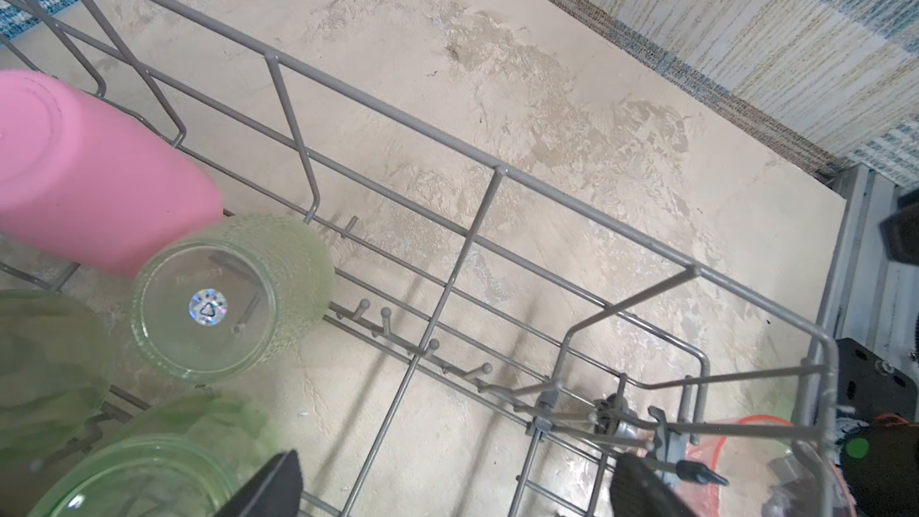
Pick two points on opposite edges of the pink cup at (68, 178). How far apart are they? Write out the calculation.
Physical size: about 6.7 cm
Opposite edges: (35, 246), (106, 103)
Apparent size = sqrt((106 - 35)^2 + (246 - 103)^2) = 160 px
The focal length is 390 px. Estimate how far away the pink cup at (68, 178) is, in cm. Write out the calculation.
Distance = focal length * physical size / apparent size = 390 * 6.7 / 160 = 16.3 cm
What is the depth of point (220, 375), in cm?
15.1
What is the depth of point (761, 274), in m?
0.366
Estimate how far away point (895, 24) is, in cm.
34.3
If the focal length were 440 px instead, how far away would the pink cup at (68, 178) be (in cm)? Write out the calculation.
Distance = focal length * physical size / apparent size = 440 * 6.7 / 160 = 18.4 cm
